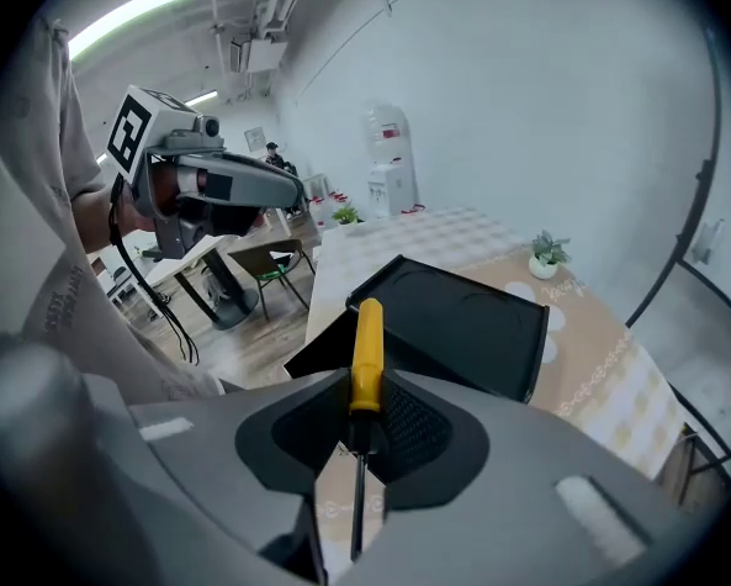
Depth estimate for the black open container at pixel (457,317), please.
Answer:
21.0 centimeters
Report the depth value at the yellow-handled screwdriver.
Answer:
11.6 centimeters
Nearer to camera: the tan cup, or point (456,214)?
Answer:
tan cup not visible
